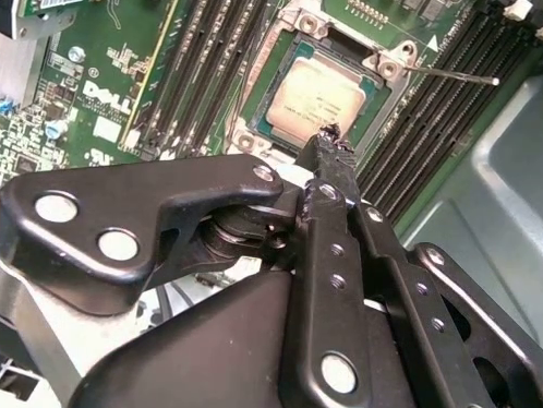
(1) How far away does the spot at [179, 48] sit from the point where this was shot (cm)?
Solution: Approximately 21.3 centimetres.
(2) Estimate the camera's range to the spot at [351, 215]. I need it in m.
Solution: Approximately 0.128 metres.
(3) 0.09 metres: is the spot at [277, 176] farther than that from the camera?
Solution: Yes.
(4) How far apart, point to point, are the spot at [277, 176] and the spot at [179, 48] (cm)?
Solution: Approximately 12.8 centimetres.
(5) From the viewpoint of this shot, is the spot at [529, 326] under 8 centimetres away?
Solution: No.
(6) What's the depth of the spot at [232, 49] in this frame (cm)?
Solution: Approximately 21.6 centimetres.
